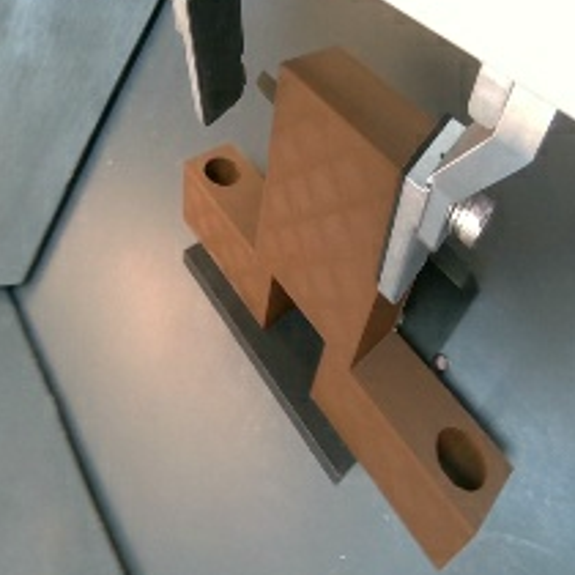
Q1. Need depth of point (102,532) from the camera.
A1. Approx. 11.0 in

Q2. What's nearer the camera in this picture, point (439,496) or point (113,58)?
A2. Point (439,496)

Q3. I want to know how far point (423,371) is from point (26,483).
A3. Approx. 10.5 in

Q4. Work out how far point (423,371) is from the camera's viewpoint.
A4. Approx. 7.1 in

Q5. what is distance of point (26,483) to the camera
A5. Approx. 11.3 in

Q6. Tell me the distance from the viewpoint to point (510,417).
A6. Approx. 7.5 in

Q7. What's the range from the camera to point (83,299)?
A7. Approx. 12.6 in

